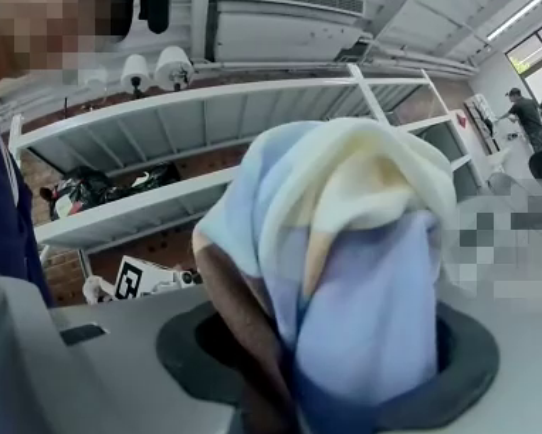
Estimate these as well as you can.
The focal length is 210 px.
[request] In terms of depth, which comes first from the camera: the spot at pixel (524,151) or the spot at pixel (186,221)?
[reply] the spot at pixel (186,221)
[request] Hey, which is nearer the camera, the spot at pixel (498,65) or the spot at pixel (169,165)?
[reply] the spot at pixel (169,165)
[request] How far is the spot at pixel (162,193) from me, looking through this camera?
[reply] 0.80 meters
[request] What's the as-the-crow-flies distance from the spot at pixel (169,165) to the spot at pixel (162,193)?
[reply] 0.14 meters
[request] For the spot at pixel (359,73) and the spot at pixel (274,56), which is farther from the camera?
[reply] the spot at pixel (274,56)
